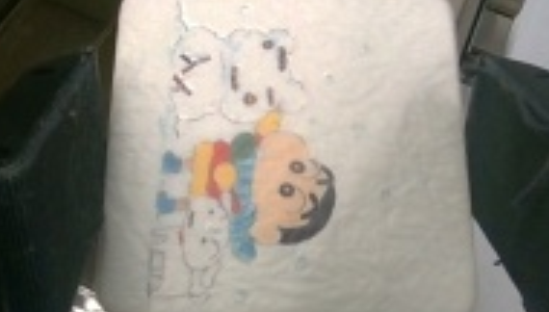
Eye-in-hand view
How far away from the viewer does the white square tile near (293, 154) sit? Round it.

0.09 metres

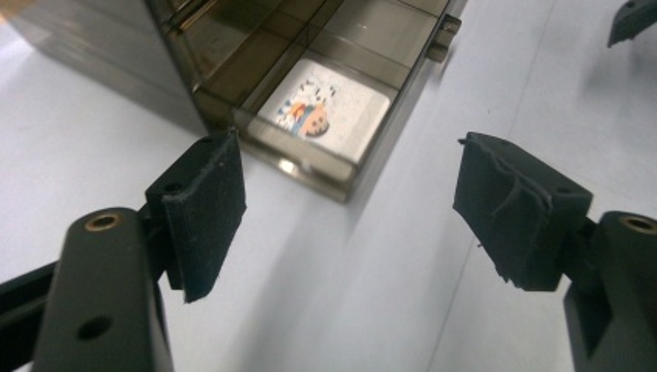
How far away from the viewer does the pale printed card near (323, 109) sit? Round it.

0.18 metres

